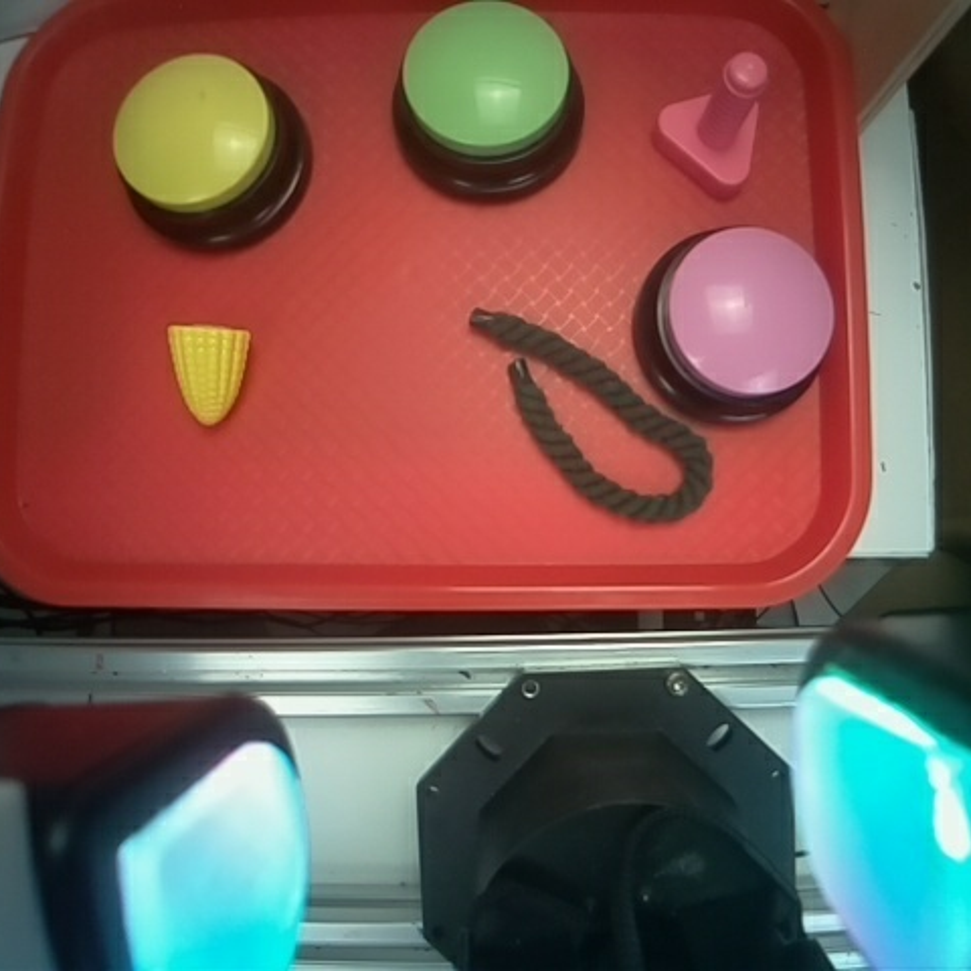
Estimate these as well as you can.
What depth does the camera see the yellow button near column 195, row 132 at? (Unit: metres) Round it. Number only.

0.27

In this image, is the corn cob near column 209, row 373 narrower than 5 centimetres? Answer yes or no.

Yes.

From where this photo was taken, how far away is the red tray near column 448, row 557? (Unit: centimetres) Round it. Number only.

30

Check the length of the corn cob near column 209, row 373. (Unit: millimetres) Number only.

43

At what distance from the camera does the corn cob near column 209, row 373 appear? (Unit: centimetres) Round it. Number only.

28

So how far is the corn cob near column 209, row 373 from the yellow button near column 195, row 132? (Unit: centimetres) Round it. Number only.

10

